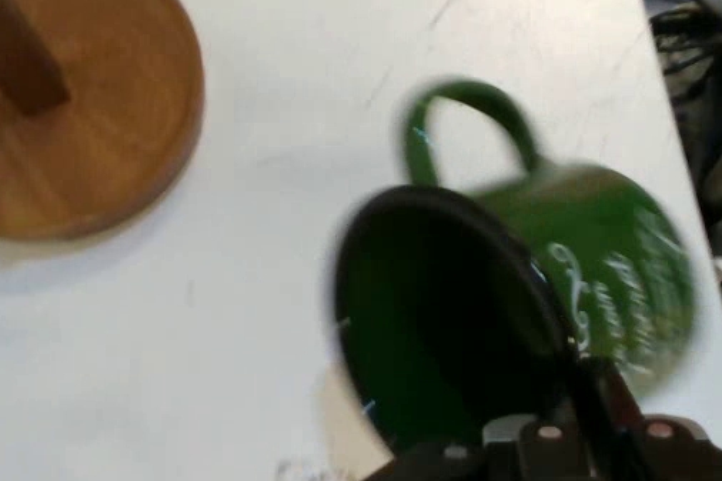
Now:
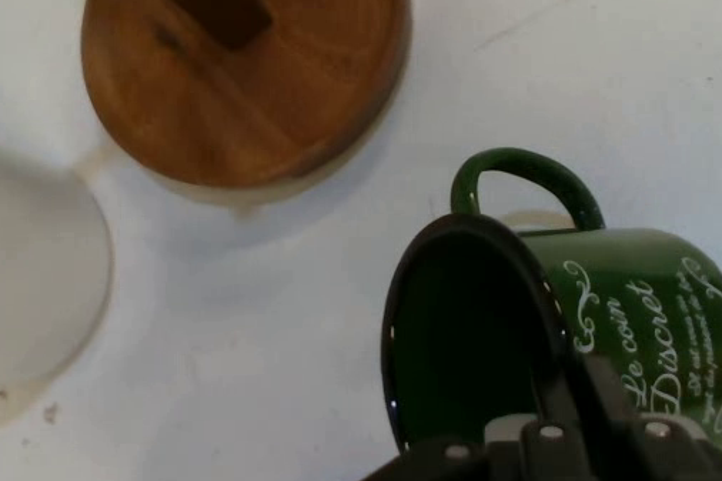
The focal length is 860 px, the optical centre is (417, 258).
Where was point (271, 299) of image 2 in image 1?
[18, 348]
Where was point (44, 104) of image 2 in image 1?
out of view
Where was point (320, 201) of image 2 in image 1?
[85, 266]
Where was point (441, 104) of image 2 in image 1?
[215, 201]
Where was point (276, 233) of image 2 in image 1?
[35, 287]
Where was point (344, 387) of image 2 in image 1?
[73, 440]
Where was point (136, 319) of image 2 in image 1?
out of view
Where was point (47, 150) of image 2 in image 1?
out of view
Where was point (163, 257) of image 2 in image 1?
out of view
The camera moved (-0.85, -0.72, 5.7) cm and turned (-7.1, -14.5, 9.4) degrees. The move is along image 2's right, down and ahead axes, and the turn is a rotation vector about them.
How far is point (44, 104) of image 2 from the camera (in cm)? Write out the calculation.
In image 1: out of view, so can't triangulate
Depth by eye ~ 40.6 cm
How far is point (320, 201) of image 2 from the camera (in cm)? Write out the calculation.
In image 1: (85, 266)
Lens distortion: small
With the camera's turn undone = (85, 266) rotated by (7.1, 14.5, -9.4) degrees = (313, 196)
Shift in x = 313 - 320 = -7 px, too small to triangulate
Depth by eye ~ 35.8 cm
